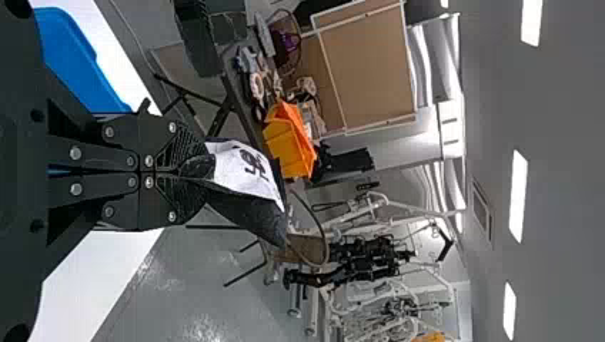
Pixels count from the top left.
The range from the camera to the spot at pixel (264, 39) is 172 centimeters.
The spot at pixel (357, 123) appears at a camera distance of 384 centimeters.
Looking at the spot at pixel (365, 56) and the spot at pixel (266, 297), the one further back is the spot at pixel (365, 56).
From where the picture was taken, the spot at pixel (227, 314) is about 219 centimeters away.
